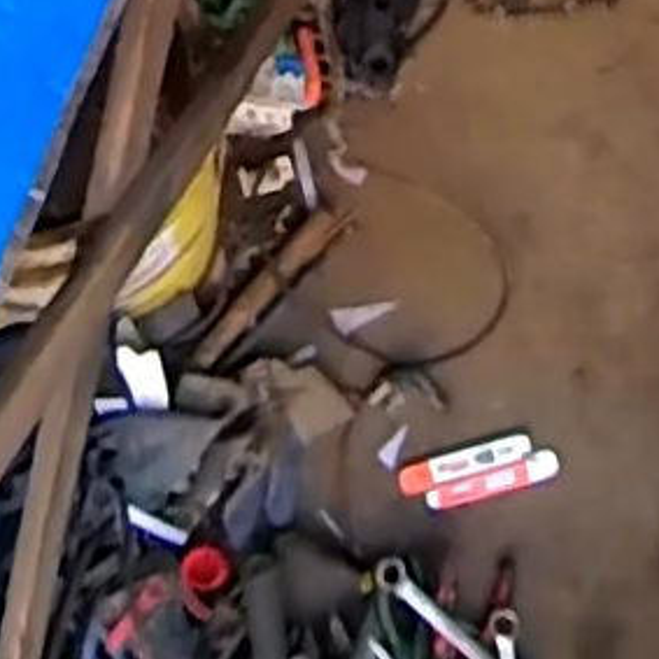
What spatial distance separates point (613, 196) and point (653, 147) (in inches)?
2.35

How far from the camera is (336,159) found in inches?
48.74

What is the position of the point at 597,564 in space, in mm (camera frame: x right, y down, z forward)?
(237, 208, 1180)

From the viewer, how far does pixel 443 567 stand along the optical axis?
1.092 metres

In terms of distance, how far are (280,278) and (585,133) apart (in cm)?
31.6

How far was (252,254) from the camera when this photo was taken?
120.0cm

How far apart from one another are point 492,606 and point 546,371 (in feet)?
0.749

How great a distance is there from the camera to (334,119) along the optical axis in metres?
1.261

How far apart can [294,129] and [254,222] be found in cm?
10.9

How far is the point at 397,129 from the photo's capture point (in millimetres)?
1258

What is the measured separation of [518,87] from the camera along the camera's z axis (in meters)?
1.290

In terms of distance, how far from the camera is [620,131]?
1224 millimetres

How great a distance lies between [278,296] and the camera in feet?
3.953

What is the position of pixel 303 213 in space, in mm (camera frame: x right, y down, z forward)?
(-23, -106, 1195)

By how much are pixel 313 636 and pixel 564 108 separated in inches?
21.57

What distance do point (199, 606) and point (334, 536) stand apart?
0.418ft

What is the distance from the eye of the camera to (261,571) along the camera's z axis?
3.662 feet

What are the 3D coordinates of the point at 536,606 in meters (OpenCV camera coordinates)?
(0.174, 0.233, 1.122)
